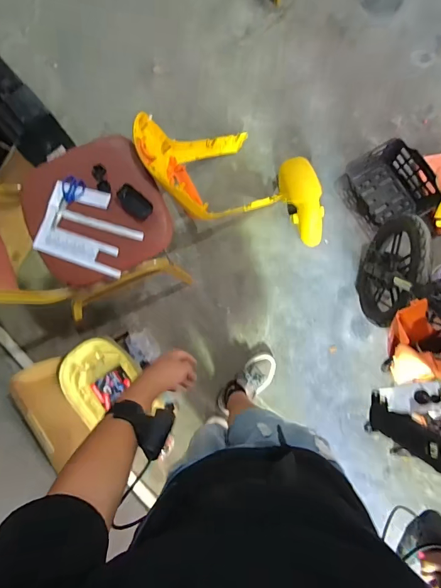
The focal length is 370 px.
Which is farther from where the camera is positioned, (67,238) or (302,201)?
(302,201)

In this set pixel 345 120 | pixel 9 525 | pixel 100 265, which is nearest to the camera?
pixel 9 525

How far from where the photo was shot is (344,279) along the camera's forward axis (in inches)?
58.85

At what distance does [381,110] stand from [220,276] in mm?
1052

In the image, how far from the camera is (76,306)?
1203 millimetres

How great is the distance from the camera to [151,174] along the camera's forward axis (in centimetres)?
104.9

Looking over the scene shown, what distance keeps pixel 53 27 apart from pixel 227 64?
83.6 centimetres

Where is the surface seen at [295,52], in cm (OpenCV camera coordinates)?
(32.6, -105.0, 161.7)

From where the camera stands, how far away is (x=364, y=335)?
145.1cm

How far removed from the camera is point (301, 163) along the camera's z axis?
1.403m

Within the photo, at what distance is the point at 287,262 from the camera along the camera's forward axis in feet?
4.892

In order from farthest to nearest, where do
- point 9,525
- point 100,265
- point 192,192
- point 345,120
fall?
point 345,120 → point 192,192 → point 100,265 → point 9,525

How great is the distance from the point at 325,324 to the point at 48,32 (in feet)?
5.841

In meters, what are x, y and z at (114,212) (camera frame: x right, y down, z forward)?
(-0.302, -0.232, 1.062)

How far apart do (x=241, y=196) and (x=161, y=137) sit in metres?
0.406

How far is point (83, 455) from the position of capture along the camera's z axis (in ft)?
1.568

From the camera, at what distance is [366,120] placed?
1697mm

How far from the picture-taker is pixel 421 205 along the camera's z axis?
1.485 m

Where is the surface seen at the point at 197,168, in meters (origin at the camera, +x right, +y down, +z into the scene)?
(-0.092, -0.505, 1.490)

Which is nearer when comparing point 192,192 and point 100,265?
point 100,265

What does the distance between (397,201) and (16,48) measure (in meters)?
1.770

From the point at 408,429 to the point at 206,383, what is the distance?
85.3 centimetres

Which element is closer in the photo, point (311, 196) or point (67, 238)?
point (67, 238)
